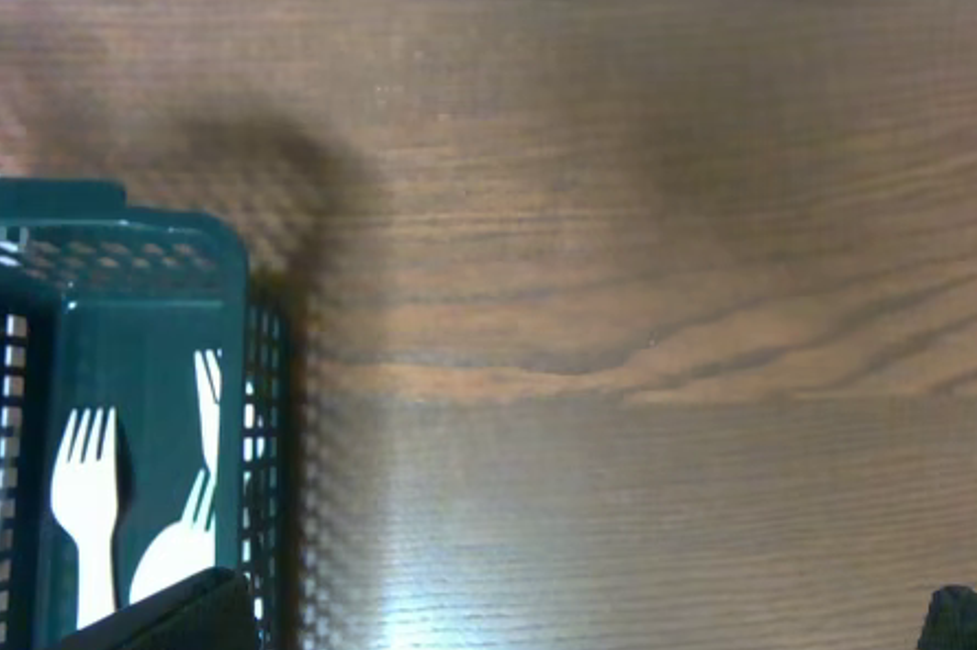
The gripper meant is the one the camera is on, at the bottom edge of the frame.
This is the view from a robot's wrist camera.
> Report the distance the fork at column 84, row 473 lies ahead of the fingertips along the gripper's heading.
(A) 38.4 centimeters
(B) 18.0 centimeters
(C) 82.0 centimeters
B
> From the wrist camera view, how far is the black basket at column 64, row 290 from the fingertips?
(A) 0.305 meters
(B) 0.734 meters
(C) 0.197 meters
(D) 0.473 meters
A
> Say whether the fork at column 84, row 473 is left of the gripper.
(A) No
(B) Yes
B
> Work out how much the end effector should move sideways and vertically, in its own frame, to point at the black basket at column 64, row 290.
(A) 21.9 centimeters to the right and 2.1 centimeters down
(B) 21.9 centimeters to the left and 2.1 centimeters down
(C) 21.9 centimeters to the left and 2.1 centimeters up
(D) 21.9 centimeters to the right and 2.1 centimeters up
B
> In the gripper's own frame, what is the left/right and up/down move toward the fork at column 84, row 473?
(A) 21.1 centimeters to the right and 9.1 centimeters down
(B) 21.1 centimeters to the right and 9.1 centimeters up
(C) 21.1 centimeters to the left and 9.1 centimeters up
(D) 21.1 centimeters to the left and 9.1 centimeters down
D
